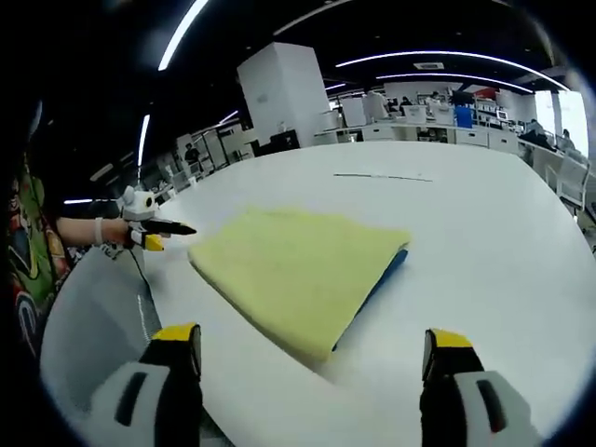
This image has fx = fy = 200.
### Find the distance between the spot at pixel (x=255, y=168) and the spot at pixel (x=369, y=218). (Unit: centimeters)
97.1 centimeters

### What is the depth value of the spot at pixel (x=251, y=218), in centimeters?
41.4 centimeters

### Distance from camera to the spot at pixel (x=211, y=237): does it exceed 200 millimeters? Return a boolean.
true

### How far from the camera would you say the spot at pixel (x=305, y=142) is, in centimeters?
278.2 centimeters

